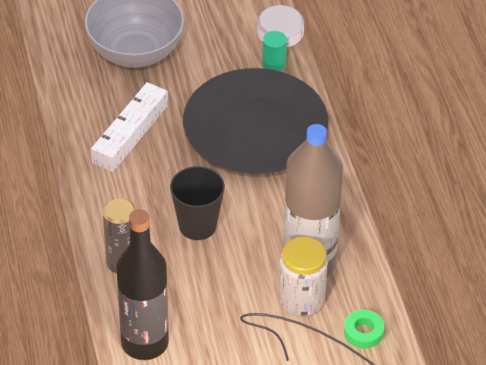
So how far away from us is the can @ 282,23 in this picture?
3.44 m
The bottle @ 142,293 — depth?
2.85 m
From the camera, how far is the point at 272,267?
3.11 m
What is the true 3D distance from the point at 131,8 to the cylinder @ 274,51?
0.29 m
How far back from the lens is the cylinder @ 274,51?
3.37 m
